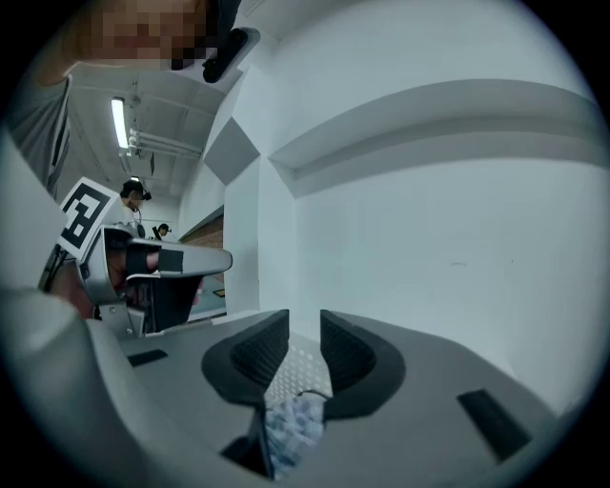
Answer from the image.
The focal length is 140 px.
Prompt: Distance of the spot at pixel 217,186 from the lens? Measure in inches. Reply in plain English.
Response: About 42.1 inches from the camera.

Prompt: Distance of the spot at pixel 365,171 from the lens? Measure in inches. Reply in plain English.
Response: About 17.0 inches from the camera.

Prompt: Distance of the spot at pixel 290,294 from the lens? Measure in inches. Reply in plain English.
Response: About 23.2 inches from the camera.

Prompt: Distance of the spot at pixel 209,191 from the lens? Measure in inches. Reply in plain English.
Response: About 49.6 inches from the camera.

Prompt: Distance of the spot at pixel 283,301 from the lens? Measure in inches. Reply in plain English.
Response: About 22.0 inches from the camera.

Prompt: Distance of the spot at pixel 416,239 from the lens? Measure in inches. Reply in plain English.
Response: About 13.5 inches from the camera.

